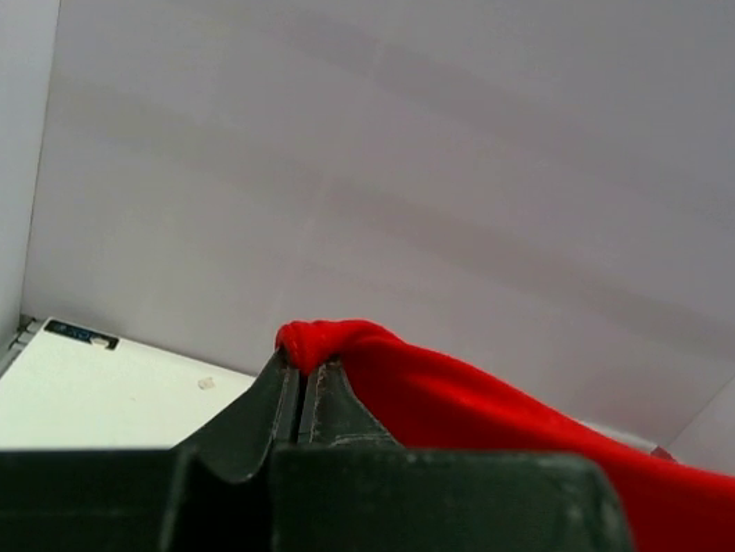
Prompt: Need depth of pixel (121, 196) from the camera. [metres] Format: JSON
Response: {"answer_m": 0.747}

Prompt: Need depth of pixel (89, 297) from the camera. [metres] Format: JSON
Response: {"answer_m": 0.818}

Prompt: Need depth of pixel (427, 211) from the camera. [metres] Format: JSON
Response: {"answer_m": 0.805}

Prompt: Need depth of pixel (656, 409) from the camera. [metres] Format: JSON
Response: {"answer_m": 1.038}

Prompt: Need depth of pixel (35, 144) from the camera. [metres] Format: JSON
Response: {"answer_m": 0.677}

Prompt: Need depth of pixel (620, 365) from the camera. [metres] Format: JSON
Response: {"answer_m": 0.979}

